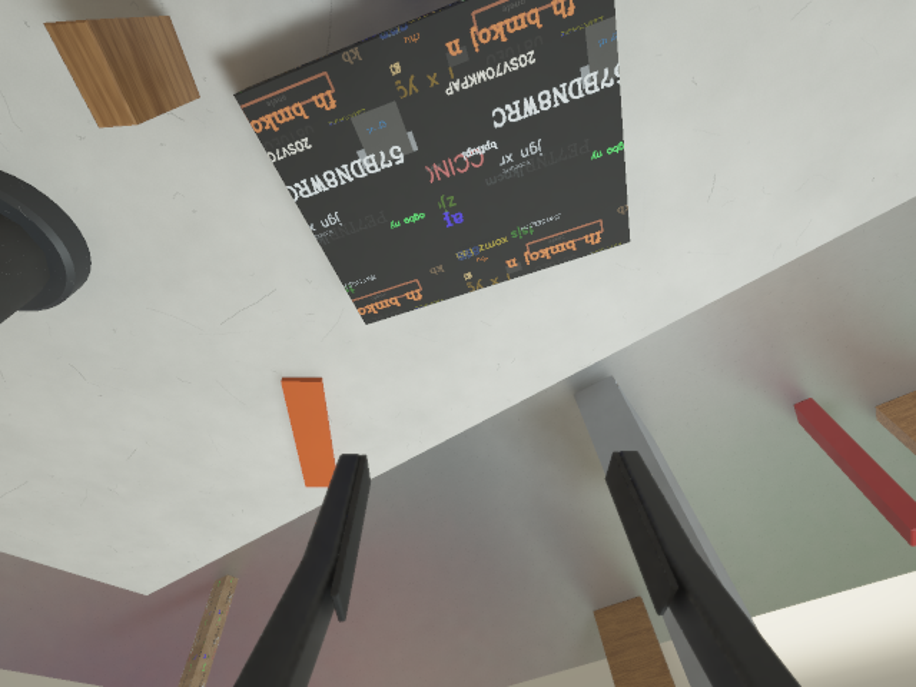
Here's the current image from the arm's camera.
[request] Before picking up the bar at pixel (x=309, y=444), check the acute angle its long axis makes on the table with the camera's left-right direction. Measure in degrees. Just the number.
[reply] 85
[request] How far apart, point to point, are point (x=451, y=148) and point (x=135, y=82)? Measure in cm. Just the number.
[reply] 14.1
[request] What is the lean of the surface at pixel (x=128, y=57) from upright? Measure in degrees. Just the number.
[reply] 0
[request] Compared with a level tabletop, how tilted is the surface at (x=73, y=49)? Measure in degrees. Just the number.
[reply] 0
